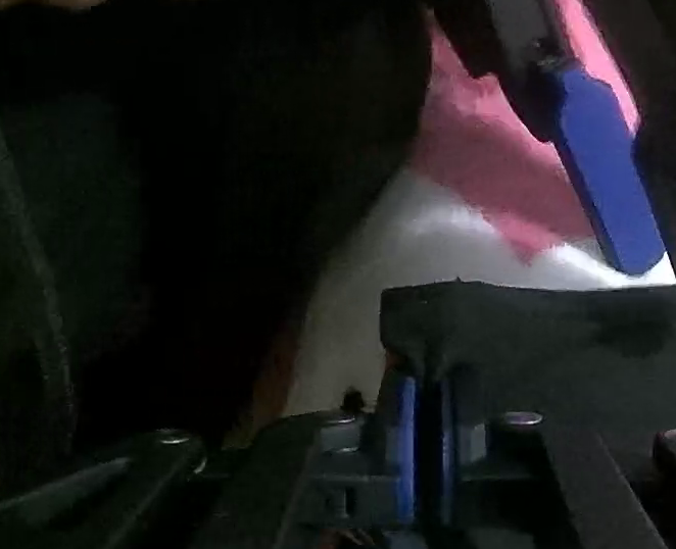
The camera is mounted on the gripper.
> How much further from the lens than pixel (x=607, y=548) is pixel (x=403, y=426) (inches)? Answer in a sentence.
The depth gap between pixel (x=607, y=548) and the farther pixel (x=403, y=426) is 1.5 inches.
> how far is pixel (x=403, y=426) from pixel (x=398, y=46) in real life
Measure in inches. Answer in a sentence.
The real-world distance between pixel (x=398, y=46) and pixel (x=403, y=426) is approximately 4.7 inches.
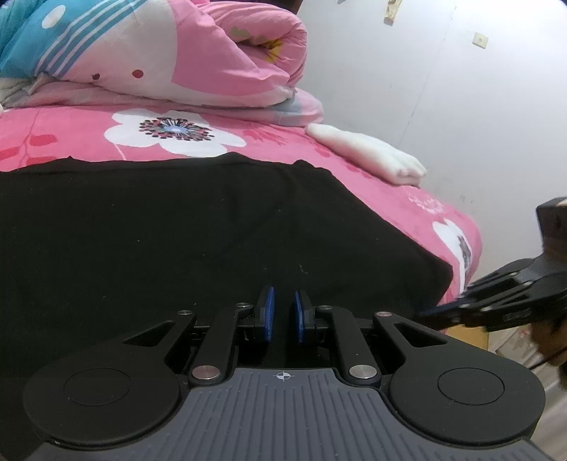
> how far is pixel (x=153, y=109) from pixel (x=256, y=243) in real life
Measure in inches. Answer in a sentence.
The real-world distance between pixel (x=256, y=243) and pixel (x=153, y=109) is approximately 16.3 inches.
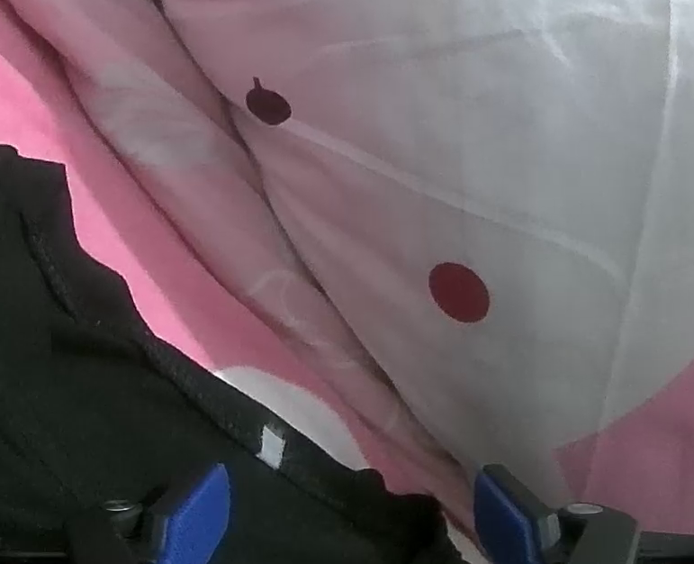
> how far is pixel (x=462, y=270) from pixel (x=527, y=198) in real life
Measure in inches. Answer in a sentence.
The real-world distance between pixel (x=527, y=198) and pixel (x=462, y=270) is approximately 1.2 inches.
